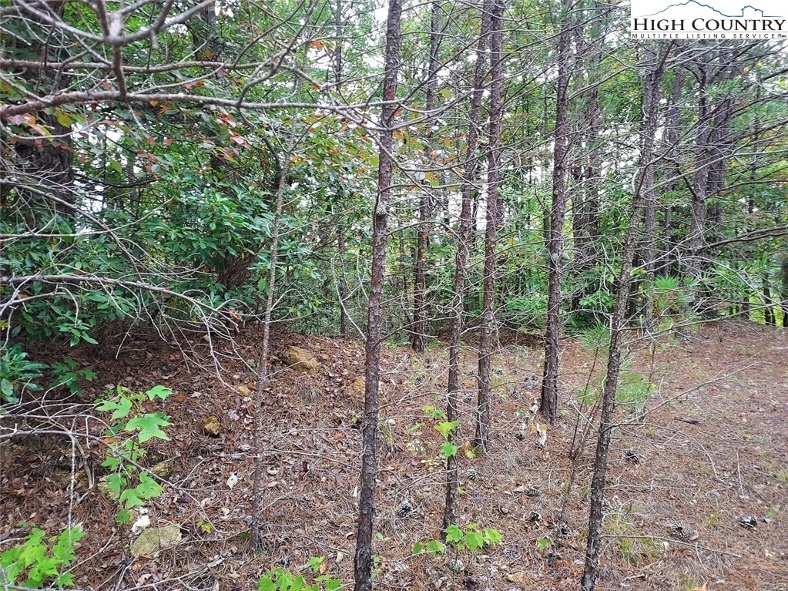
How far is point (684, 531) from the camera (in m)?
2.755
